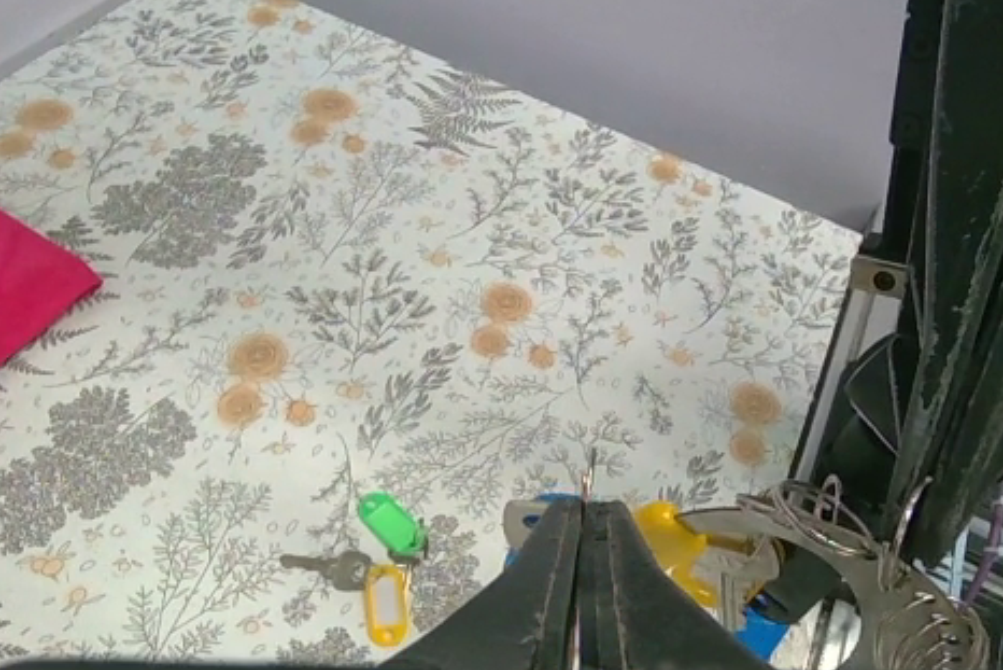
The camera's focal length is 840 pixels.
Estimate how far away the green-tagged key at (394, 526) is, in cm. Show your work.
Physical size ≈ 5.5 cm
Edge pixels: (363, 495), (423, 554)
Apparent size = sqrt((423 - 363)^2 + (554 - 495)^2) = 84 px
Distance = focal length * physical size / apparent size = 840 * 5.5 / 84 = 55.0 cm
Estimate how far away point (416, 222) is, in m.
0.669
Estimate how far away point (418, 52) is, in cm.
79.7
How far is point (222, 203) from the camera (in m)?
0.644
